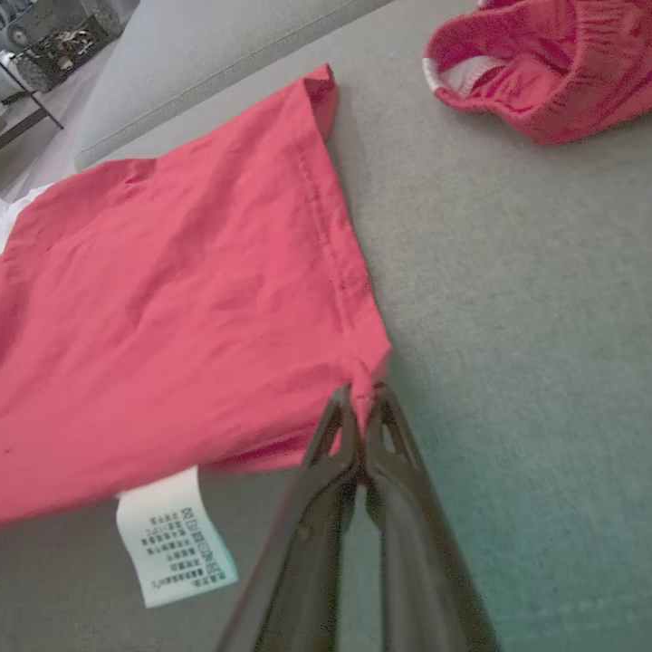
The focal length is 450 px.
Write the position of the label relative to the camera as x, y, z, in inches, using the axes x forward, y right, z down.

(4.6, -1.8, 2.1)

